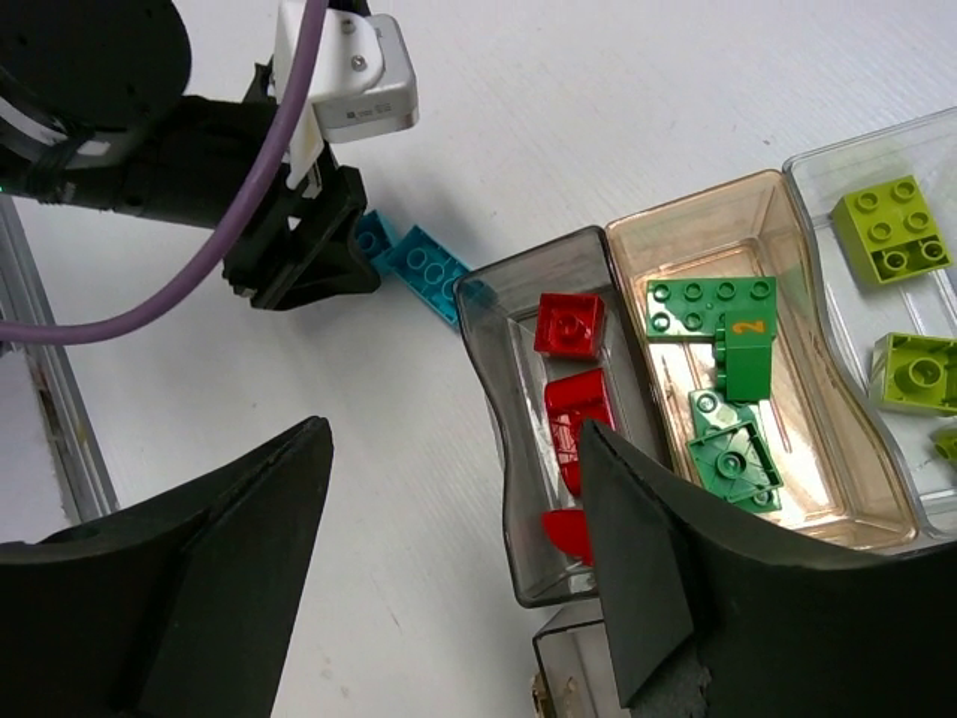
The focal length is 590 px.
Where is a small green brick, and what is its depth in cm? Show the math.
Location: (685, 307)
Edge pixels: (647, 311), (774, 308)
Size in the image = √((774 - 647)² + (311 - 308)²) = 127 px
Physical size ≈ 6.2 cm
Depth = focal length × physical size / size in the image = 590 × 6.2 / 127 = 28.8 cm
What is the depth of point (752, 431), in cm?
26.4
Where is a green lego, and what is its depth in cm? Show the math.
Location: (885, 225)
Edge pixels: (873, 186), (904, 278)
Size in the image = √((904 - 873)² + (278 - 186)²) = 97 px
Physical size ≈ 4.6 cm
Depth = focal length × physical size / size in the image = 590 × 4.6 / 97 = 28.0 cm
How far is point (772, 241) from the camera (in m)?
0.30
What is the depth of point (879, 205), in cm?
27.4
